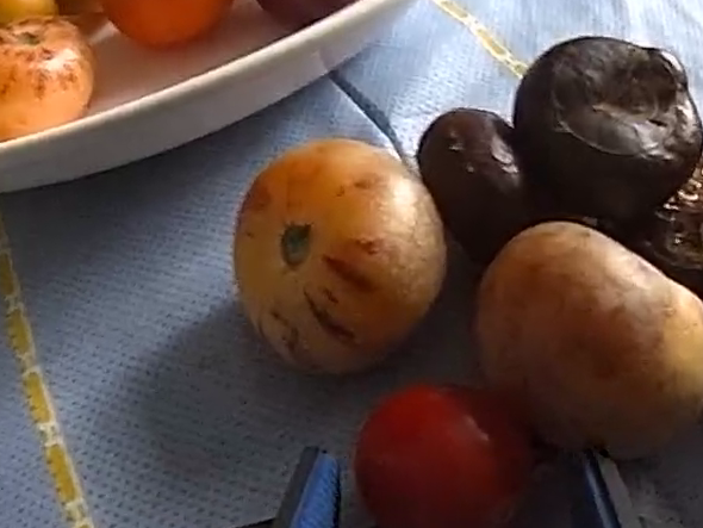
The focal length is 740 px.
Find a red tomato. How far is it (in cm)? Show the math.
Pixel: (447, 458)
Edges: (353, 463), (529, 475)
Span in pixels = √((529 − 353)² + (475 − 463)²) = 176 px
Physical span ≈ 3.0 cm
Distance from the camera = focal length × physical span / span in pixels = 740 × 3.0 / 176 = 12.6 cm
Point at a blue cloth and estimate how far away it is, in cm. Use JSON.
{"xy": [17, 409], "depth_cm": 14.4}
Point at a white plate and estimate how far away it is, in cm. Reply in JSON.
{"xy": [155, 103], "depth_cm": 14.6}
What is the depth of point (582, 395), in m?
0.115
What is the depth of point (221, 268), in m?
0.168
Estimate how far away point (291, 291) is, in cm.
13.4
